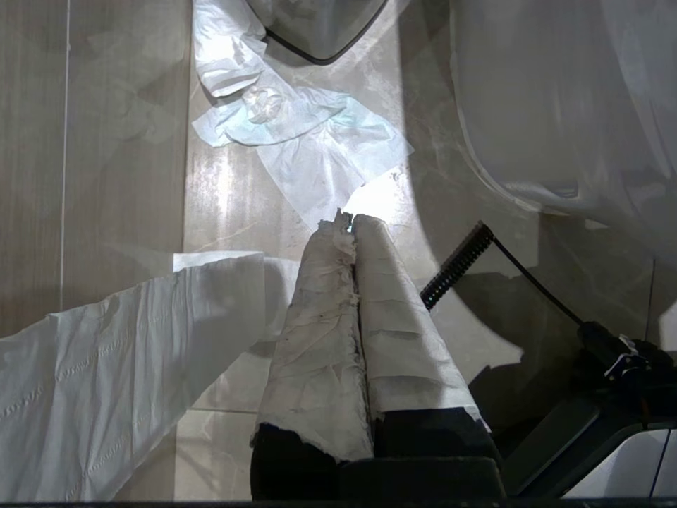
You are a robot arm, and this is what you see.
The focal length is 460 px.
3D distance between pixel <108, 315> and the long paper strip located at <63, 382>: 3.6 cm
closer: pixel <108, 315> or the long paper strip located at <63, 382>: the long paper strip located at <63, 382>
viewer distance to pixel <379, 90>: 60.9 cm
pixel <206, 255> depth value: 60.5 cm
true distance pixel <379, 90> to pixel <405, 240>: 19.6 cm
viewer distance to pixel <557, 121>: 43.2 cm
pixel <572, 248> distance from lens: 63.0 cm
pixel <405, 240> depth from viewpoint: 61.9 cm
